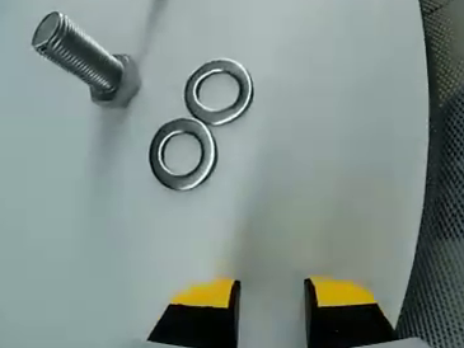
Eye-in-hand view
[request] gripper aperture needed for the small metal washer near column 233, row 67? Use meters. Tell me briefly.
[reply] I'd put it at 0.036 m.
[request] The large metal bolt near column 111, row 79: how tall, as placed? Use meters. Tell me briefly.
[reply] Its top is 0.067 m up.
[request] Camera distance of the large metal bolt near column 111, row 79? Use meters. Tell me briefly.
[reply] Its depth is about 0.120 m.
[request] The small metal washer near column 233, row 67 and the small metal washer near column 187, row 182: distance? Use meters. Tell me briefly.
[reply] I get 0.065 m.
